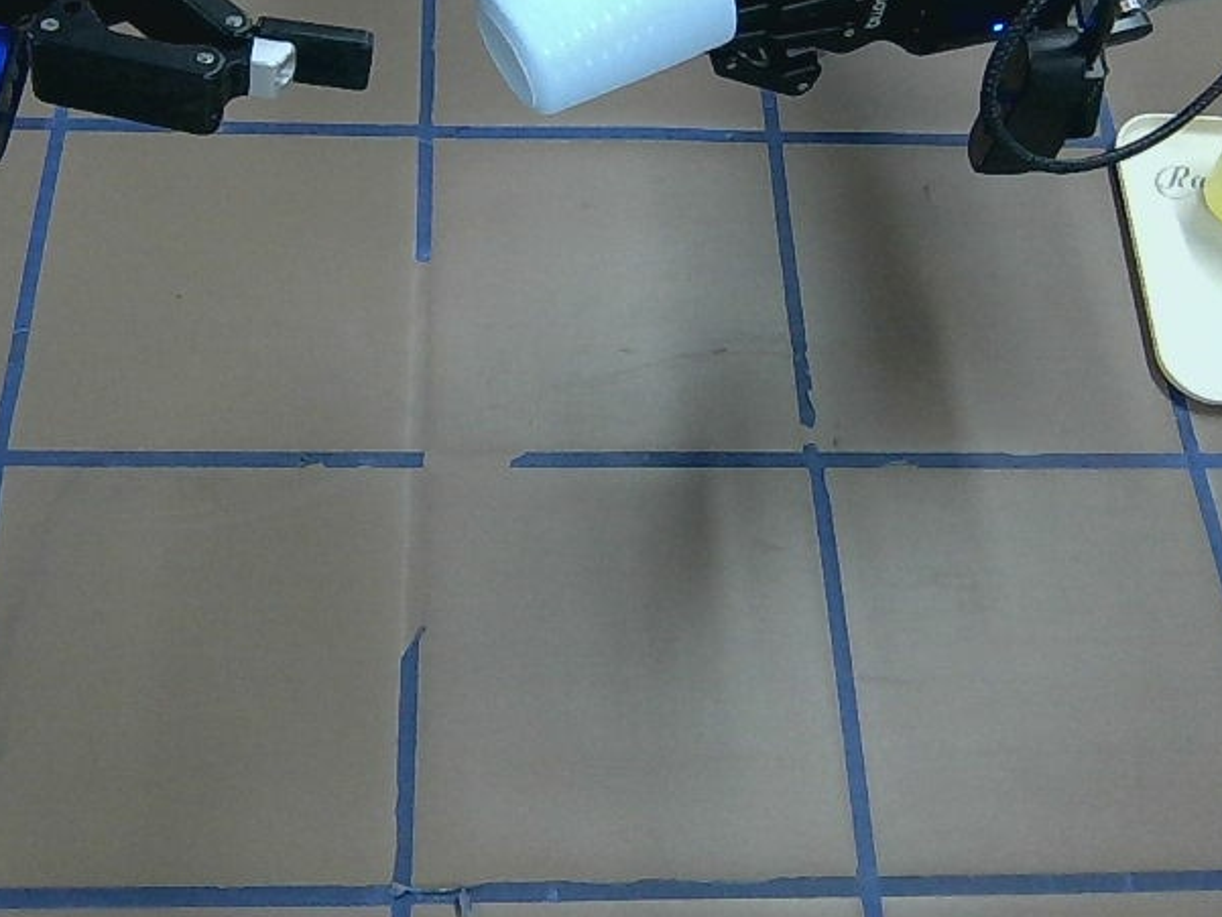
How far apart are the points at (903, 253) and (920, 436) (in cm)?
13.2
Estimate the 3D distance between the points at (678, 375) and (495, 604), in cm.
18.4
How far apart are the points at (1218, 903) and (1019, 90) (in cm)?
48.2
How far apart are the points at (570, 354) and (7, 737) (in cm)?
38.6
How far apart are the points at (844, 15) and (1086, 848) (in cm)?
47.6
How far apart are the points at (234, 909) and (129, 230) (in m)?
0.415
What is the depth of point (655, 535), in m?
0.833
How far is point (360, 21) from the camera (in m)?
1.013
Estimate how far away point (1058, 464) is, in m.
0.869
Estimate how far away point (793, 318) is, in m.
0.910
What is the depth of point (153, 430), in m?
0.855
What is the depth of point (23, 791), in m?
0.749
